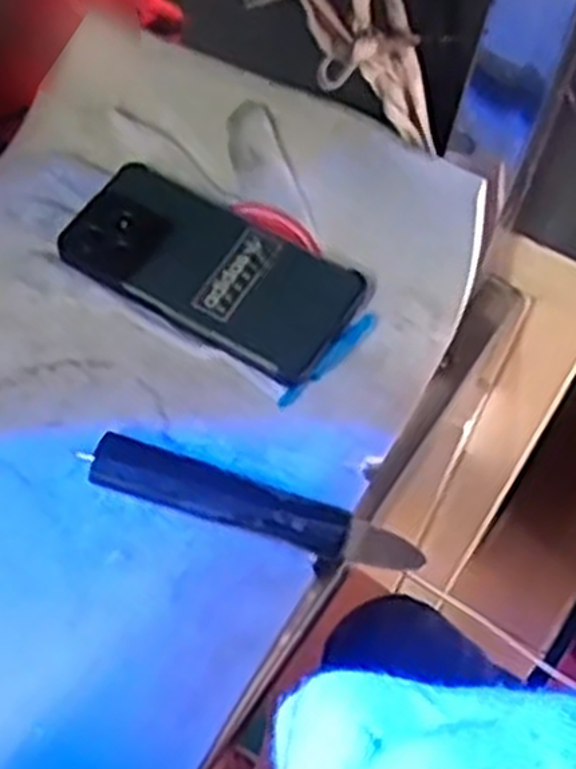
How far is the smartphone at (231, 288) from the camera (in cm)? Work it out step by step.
Edge pixels: (88, 203), (338, 340)
Actual size parallel to the image plane ≈ 16.0 cm
Apparent size = √((338 − 88)² + (340 − 203)²) = 285 px
Focal length ≈ 1040 px
Depth = focal length × actual size ÷ apparent size = 1040 × 16.0 ÷ 285 = 58.4 cm
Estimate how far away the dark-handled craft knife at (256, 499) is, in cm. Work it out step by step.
Edge pixels: (92, 453), (424, 564)
Actual size parallel to the image plane ≈ 17.3 cm
Apparent size = √((424 − 92)² + (564 − 453)²) = 350 px
Depth = focal length × actual size ÷ apparent size = 1040 × 17.3 ÷ 350 = 51.4 cm
